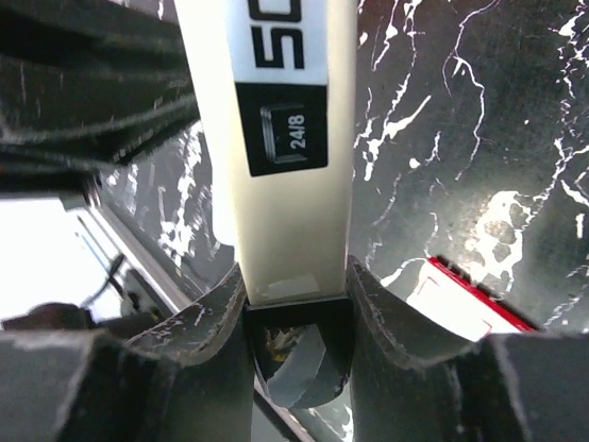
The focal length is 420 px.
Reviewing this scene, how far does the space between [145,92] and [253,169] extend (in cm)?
8.7

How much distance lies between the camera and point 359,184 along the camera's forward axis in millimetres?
272

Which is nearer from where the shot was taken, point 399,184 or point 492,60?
point 492,60

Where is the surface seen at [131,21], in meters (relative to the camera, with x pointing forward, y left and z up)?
(0.148, 0.058, 0.071)

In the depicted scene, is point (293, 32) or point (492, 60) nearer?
point (293, 32)

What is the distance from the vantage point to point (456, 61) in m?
0.221

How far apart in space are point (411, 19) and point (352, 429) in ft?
0.781

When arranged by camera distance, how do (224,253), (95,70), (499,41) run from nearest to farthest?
(95,70), (499,41), (224,253)

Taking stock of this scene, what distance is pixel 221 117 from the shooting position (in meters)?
0.076

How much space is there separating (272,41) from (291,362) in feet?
0.264

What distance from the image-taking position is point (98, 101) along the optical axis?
131 millimetres

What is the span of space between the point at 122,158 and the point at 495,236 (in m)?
0.182

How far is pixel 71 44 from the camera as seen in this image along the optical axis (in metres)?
0.137

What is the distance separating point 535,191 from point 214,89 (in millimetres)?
180

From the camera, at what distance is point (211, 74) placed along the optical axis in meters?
0.071

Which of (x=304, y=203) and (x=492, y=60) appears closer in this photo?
(x=304, y=203)

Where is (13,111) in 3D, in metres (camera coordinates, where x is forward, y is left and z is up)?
(0.105, 0.070, 0.028)

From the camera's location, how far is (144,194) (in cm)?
50.2

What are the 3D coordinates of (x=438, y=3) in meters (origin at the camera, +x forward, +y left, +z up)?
(0.226, -0.081, 0.122)

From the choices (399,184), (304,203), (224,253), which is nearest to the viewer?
(304,203)

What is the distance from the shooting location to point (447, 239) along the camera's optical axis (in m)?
0.230

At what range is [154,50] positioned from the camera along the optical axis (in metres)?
0.157

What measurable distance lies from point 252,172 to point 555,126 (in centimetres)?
17.2
